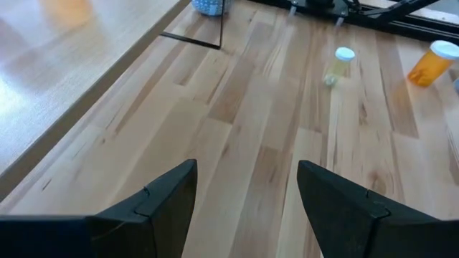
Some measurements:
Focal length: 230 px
Splitting the picture with one vertical line so the small pale bottle seen at (x=345, y=54) and the wide orange bottle seen at (x=440, y=56) land on different sides, which side gets the wide orange bottle seen at (x=440, y=56): left or right?
(A) left
(B) right
=> B
If the small pale bottle seen at (x=345, y=54) and the wide orange bottle seen at (x=440, y=56) were packed into a tray keeping their left-to-right order from the photo, which end would the small pale bottle seen at (x=345, y=54) go in, left or right?
(A) right
(B) left
=> B
